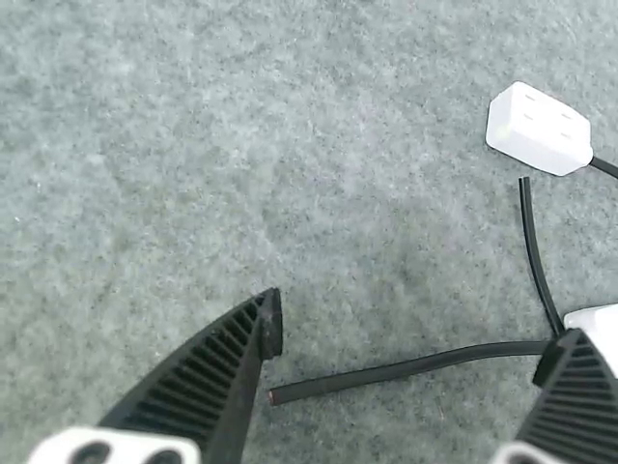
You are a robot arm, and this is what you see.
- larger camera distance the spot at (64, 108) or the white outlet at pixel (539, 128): white outlet at pixel (539, 128)
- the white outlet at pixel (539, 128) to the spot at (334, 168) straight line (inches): 4
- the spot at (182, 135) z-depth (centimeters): 17
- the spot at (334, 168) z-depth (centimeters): 18
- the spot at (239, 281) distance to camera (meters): 0.16
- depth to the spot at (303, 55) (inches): 8
